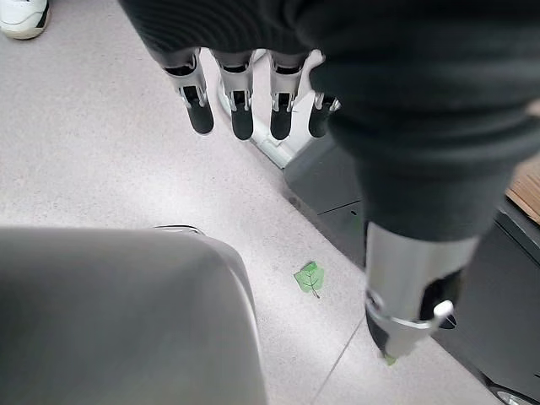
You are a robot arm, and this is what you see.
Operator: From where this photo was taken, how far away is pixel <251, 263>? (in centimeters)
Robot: about 62.3 cm
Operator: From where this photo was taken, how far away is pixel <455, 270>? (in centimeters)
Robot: about 7.3 cm
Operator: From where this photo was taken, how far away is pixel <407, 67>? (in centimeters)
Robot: about 4.8 cm
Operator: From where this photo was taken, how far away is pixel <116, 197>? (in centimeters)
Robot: about 58.2 cm
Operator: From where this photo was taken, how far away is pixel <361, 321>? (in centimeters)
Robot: about 67.2 cm
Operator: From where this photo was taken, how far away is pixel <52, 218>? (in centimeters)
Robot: about 55.0 cm
